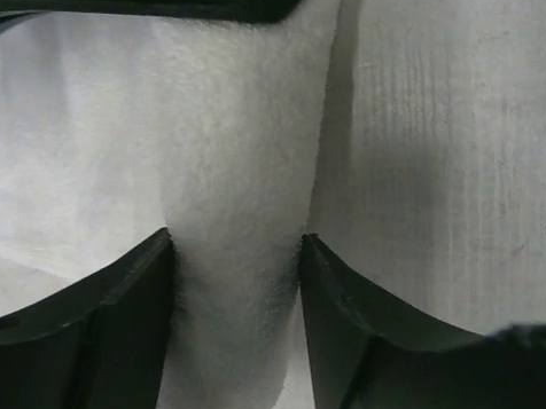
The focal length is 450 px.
Prompt: How far would I have to move to get from pixel (424, 40) to pixel (466, 196) in a straight line (cm)? No need to be exact. Spell it out.
Response: five centimetres

Prompt: Say how much deeper pixel (1, 300) sits than pixel (436, 313). (in cm) No need to be exact. Spell it out.
Response: eleven centimetres

Prompt: Q: distance between pixel (426, 199) and pixel (436, 313) (cm)? No need to be exact. Spell it out.
Response: four centimetres

Prompt: Tell me the distance from the viewpoint to pixel (426, 199). (in cm) No need to be exact. Spell it out.
Response: fifteen centimetres

Prompt: Distance of pixel (455, 128) from camera < 20 centimetres?
Response: yes

Prompt: depth of pixel (466, 196)
(in cm) No need to be exact. Spell it out.
Response: fourteen centimetres

Prompt: How far is pixel (395, 87) from where the picture was taken (cm)? No need to be exact. Spell it out.
Response: fifteen centimetres

